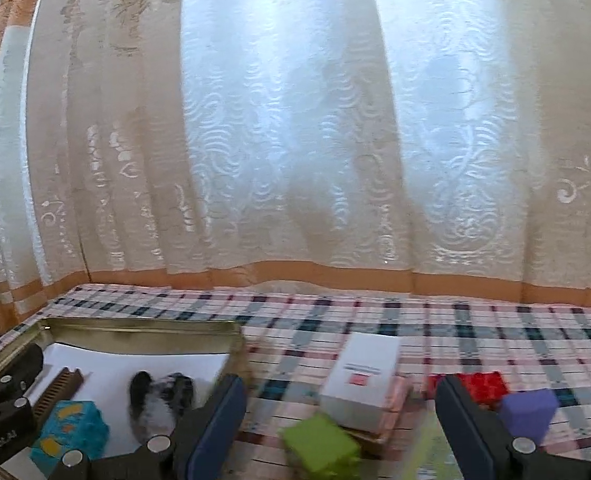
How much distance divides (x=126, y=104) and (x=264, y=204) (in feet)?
0.95

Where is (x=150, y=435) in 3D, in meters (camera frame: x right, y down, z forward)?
(-0.095, 0.115, 0.160)

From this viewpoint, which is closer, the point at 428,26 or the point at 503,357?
the point at 503,357

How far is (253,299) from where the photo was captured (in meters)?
0.42

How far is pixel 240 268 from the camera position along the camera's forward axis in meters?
0.46

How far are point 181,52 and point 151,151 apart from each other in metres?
0.14

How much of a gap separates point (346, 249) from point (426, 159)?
0.15 metres

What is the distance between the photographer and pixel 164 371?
265 millimetres

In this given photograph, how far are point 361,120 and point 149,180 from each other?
1.008 feet

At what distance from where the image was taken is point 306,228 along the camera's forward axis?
0.42 m

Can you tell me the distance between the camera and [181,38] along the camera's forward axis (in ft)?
1.18

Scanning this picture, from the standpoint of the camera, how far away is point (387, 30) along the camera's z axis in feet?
1.00

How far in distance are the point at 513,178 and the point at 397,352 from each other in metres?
0.25

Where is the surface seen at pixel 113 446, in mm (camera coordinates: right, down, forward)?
(-144, 143, 178)

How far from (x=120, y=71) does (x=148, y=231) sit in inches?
10.79

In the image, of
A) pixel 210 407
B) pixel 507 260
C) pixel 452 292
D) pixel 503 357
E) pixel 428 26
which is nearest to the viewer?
pixel 210 407

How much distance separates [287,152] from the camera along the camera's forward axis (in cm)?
41.3

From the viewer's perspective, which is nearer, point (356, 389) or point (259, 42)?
point (356, 389)

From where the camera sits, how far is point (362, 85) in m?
0.32

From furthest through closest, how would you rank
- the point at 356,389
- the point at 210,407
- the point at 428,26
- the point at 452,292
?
the point at 452,292 → the point at 428,26 → the point at 356,389 → the point at 210,407

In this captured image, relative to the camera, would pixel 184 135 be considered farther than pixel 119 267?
No

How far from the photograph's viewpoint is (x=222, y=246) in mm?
447

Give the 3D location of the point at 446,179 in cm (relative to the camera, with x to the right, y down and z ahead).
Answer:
(16.6, -7.3, 33.5)
